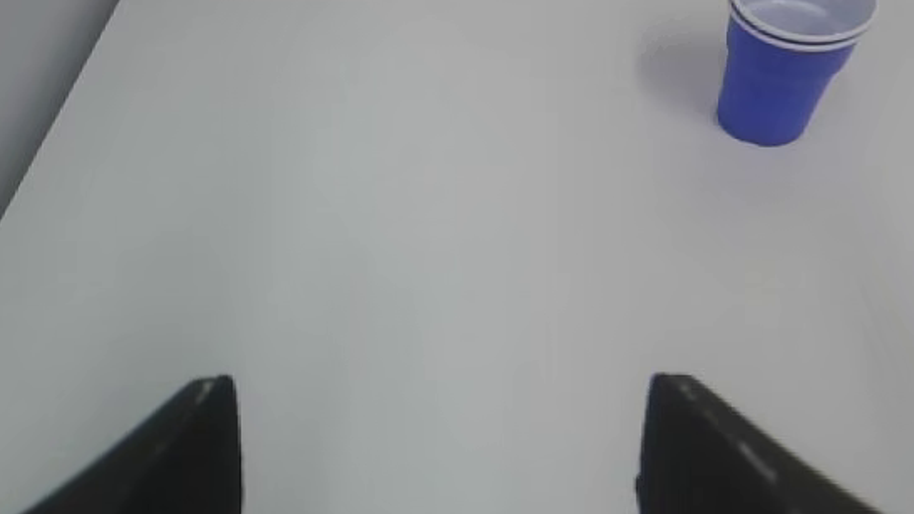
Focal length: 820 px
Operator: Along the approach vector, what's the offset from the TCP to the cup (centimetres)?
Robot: 36.5cm
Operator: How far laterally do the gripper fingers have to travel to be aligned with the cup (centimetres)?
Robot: 20.2cm to the right
